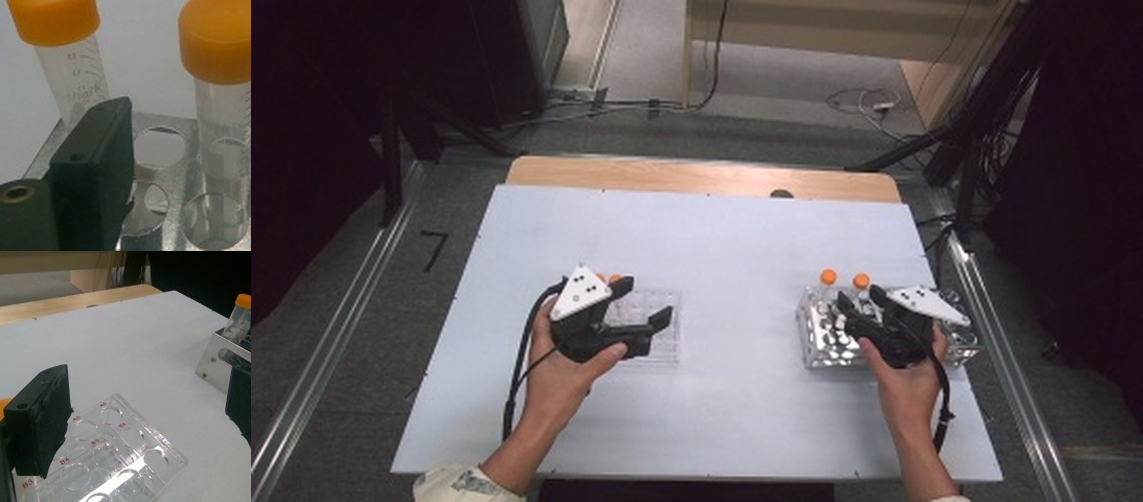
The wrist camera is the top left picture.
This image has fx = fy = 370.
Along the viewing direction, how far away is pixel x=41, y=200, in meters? That's 0.072 m.
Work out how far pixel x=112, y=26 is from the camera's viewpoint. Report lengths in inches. Somewhere near 12.6 in.
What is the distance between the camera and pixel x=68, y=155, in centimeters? Somewhere near 7.6 cm.
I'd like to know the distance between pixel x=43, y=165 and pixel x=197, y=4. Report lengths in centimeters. It's about 6.3 cm.
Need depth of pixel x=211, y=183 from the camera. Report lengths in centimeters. I'd estimate 11.0 cm.
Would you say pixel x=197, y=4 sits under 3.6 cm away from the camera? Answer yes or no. no
